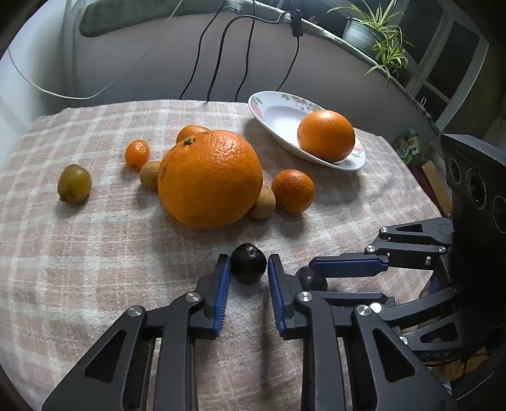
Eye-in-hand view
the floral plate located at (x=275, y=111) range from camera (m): 0.261
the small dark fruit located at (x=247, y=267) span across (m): 0.024
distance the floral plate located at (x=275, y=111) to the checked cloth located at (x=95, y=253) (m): 0.280
